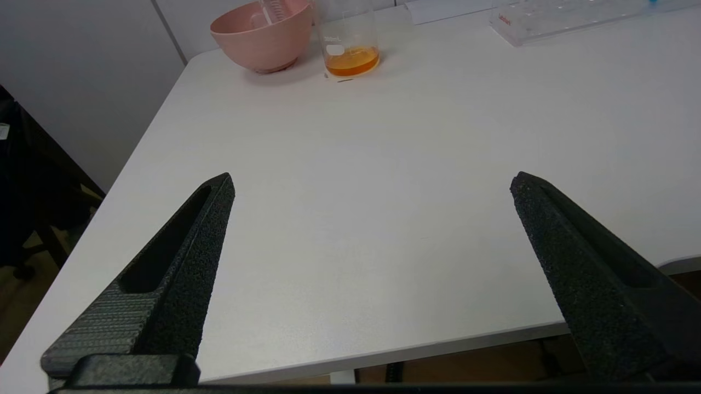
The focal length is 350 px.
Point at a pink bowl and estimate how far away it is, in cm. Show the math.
Position in the image: (264, 48)
Edges: (215, 39), (309, 34)
Size in pixels = √((309 − 215)² + (39 − 34)²) = 94 px
True size ≈ 12.8 cm
Depth = focal length × true size ÷ size in pixels = 350 × 12.8 ÷ 94 = 47.7 cm
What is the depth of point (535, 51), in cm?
40.8
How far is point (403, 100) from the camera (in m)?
0.39
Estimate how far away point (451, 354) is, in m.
0.22
